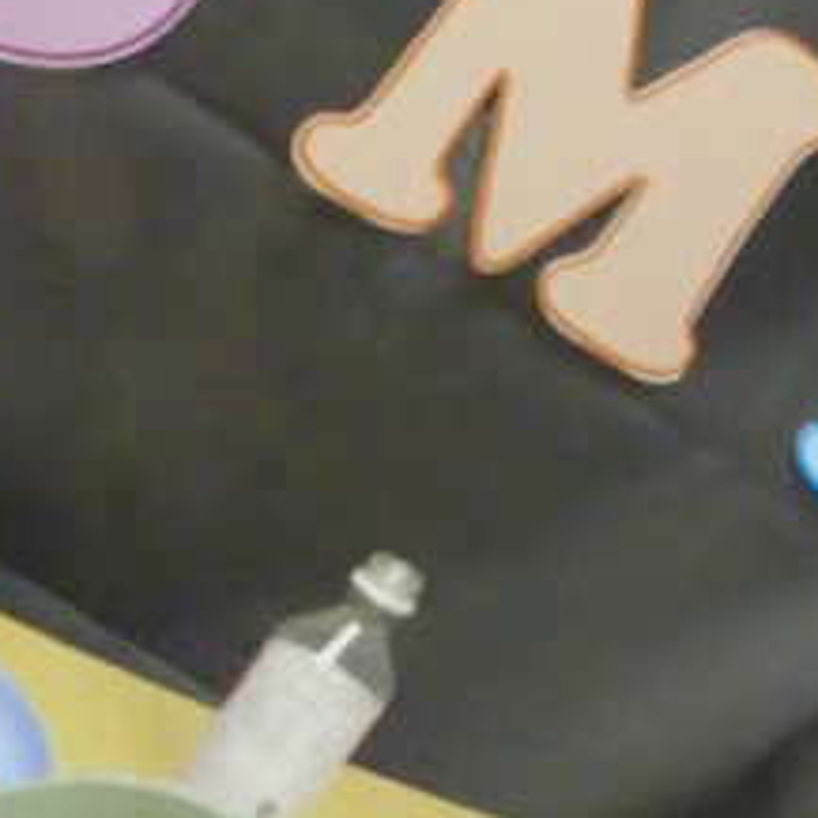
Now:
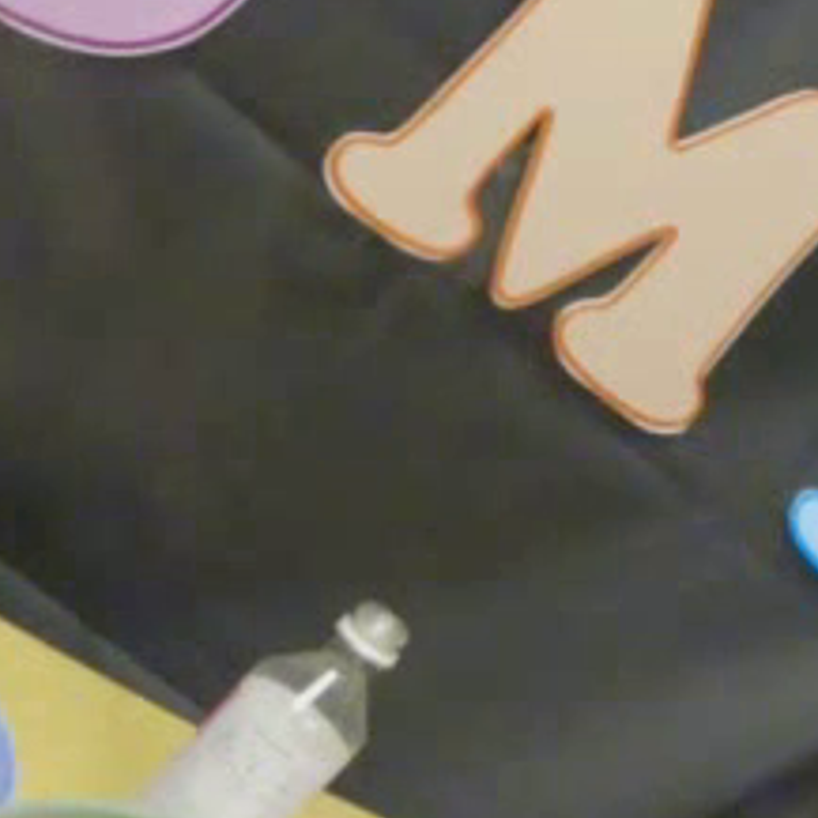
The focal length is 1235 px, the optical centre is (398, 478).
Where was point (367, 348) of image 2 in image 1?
[357, 327]
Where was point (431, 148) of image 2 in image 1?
[394, 123]
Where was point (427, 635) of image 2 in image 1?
[443, 584]
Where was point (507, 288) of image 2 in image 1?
[486, 252]
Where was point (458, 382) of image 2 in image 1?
[451, 351]
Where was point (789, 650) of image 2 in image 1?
[816, 586]
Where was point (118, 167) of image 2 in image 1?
[91, 174]
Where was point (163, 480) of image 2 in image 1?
[173, 474]
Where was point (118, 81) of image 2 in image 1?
[81, 90]
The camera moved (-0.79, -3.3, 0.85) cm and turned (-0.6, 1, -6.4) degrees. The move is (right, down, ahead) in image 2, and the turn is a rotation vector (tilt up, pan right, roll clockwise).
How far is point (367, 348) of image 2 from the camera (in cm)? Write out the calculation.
Match in image 1: (357, 327)
Lens distortion: too large to triangulate
Estimated depth ≈ 84.3 cm
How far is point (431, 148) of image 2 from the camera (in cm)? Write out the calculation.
Match in image 1: (394, 123)
Lens distortion: too large to triangulate
Estimated depth ≈ 80.7 cm
